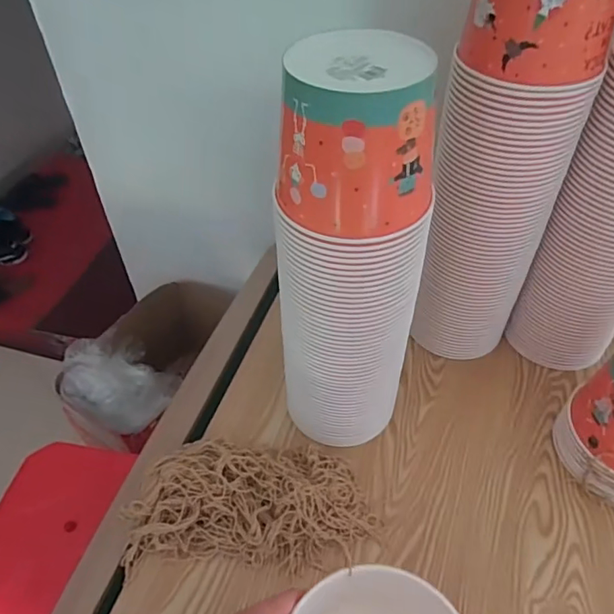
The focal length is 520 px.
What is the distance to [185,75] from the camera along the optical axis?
1145 millimetres

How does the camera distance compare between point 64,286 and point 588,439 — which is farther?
point 64,286

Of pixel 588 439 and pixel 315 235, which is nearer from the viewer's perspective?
pixel 315 235

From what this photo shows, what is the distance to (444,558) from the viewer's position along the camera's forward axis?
65.3 centimetres

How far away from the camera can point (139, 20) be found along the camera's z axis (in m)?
1.045

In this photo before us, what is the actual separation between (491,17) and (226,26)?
760mm

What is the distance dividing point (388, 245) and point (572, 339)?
47.5 centimetres

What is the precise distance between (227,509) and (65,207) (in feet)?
6.283

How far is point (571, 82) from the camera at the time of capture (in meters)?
0.544

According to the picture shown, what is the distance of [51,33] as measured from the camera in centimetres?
95.4

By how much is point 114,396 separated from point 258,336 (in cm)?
37.5

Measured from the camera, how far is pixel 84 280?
6.987 feet

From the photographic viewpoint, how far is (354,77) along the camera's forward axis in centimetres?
43.5

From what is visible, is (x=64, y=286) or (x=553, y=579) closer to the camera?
(x=553, y=579)

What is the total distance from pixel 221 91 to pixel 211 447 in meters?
0.849

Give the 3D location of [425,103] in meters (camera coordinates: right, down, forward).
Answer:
(0.097, -0.167, 0.427)

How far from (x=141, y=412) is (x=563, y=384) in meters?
0.801

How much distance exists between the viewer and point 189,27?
109.7 cm

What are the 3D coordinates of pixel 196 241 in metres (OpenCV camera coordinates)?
(-0.288, -0.170, 1.353)

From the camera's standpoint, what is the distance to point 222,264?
55.19 inches

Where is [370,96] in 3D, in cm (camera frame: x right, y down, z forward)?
(4.9, -16.3, 40.4)

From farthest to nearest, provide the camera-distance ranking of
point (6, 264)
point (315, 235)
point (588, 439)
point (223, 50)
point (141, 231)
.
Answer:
point (6, 264) > point (141, 231) > point (223, 50) > point (588, 439) > point (315, 235)

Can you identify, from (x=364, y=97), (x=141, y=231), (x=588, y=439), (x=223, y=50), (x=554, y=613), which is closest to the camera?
(x=364, y=97)
